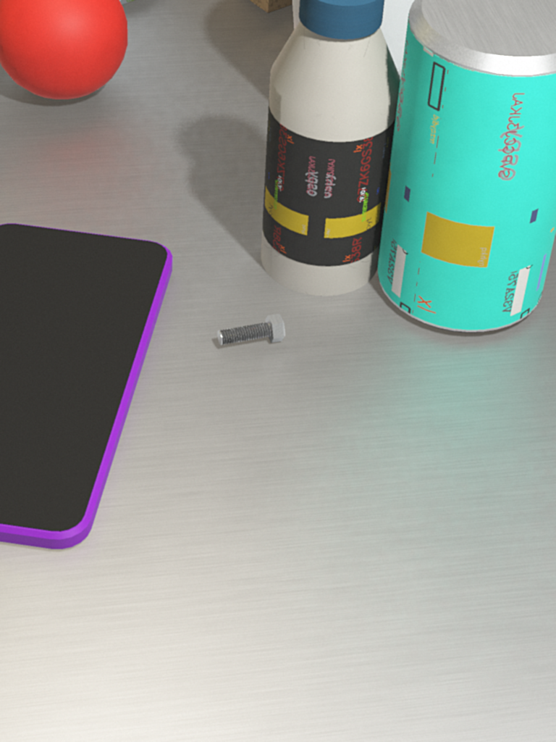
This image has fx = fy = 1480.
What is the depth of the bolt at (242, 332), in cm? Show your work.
Real span ≈ 2.6 cm
Opposite edges: (217, 337), (284, 326)
Span in pixels = sqrt((284 - 217)^2 + (337 - 326)^2) = 68 px
Distance from the camera = focal length * real span / span in pixels = 1480 * 2.6 / 68 = 56.6 cm
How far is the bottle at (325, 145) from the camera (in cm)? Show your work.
Real span ≈ 4.7 cm
Opposite edges: (266, 142), (391, 150)
Span in pixels = sqrt((391 - 266)^2 + (150 - 142)^2) = 125 px
Distance from the camera = focal length * real span / span in pixels = 1480 * 4.7 / 125 = 55.6 cm
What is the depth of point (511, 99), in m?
0.498
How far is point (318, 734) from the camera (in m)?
0.440
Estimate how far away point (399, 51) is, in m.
0.617
